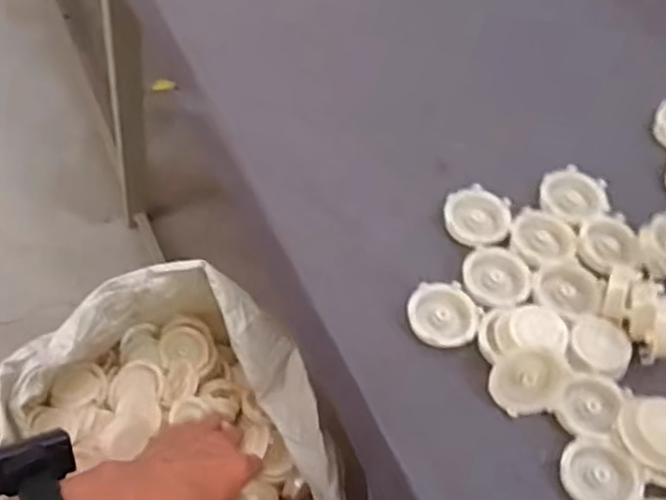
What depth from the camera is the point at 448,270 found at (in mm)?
638

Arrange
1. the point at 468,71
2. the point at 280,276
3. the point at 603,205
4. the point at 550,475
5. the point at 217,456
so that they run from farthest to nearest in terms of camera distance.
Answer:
1. the point at 468,71
2. the point at 603,205
3. the point at 280,276
4. the point at 550,475
5. the point at 217,456

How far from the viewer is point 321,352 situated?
2.005 feet

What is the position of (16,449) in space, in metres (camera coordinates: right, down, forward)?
(-0.221, 0.138, 0.418)

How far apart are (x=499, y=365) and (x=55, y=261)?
1069mm

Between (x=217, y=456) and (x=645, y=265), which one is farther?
(x=645, y=265)

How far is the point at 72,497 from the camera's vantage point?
0.392 meters

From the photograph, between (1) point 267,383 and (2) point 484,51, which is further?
(2) point 484,51

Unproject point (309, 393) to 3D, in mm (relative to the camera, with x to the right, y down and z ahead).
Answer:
(-26, 153, 701)

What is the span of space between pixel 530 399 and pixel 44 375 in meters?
0.443

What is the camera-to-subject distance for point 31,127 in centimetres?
151.9

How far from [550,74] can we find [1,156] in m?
1.183

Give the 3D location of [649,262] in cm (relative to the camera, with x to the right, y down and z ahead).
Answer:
(26.6, 1.9, 66.1)

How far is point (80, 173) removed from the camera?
1.465 m

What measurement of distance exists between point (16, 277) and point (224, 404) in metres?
0.780

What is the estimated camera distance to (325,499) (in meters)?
0.656

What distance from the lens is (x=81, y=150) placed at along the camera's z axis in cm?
150.1

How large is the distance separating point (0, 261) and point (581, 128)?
1113 mm

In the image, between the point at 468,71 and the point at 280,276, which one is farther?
the point at 468,71

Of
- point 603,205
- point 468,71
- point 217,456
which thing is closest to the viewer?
point 217,456

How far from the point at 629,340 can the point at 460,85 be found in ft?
1.050

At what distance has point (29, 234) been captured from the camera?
54.54 inches

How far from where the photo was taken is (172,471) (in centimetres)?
43.9
